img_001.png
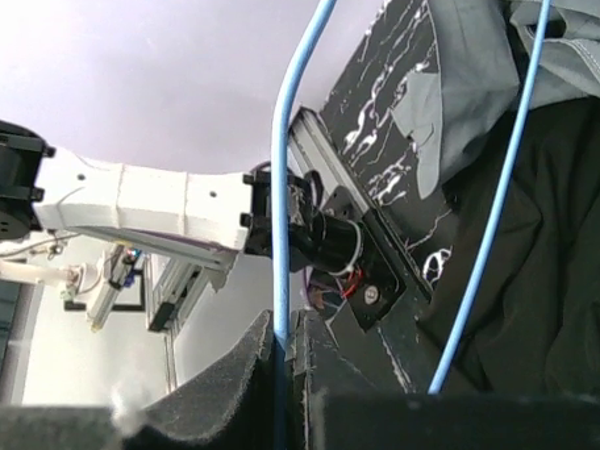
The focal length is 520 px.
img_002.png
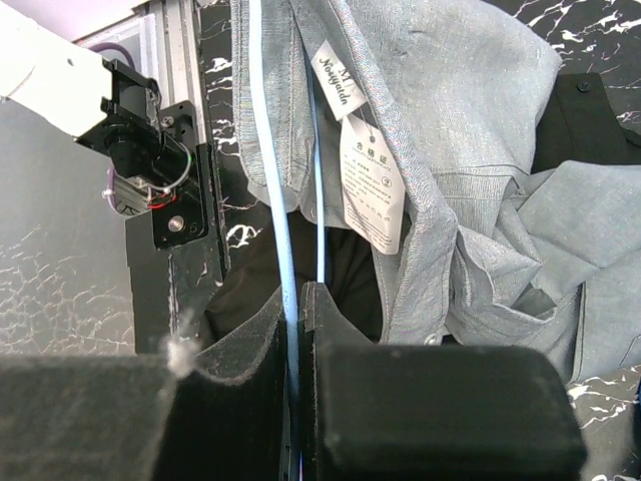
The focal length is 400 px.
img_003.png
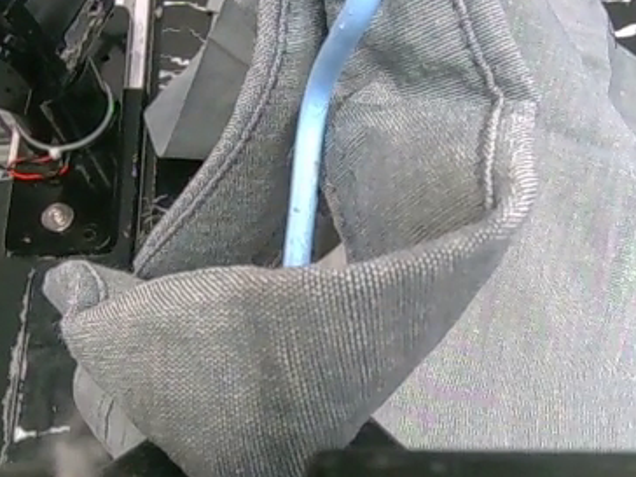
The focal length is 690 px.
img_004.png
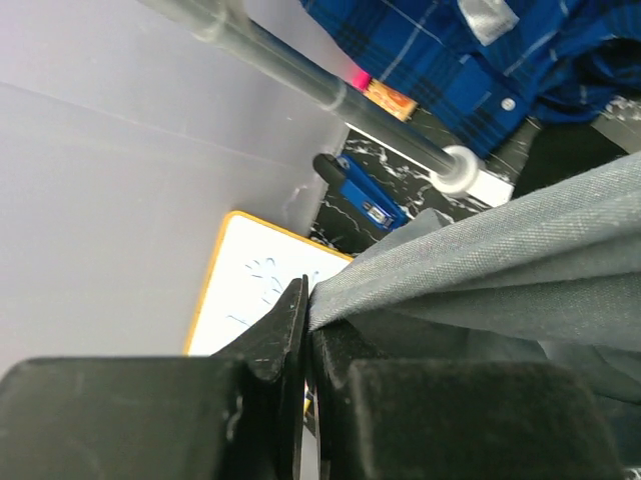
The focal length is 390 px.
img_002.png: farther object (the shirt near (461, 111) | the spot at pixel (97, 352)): spot at pixel (97, 352)
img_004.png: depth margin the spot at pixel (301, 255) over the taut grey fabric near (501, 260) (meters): 0.458
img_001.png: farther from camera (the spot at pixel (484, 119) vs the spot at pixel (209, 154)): spot at pixel (209, 154)
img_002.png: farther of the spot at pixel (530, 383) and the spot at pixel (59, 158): spot at pixel (59, 158)
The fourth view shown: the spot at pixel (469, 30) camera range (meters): 0.413
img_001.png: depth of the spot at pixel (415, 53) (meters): 0.614
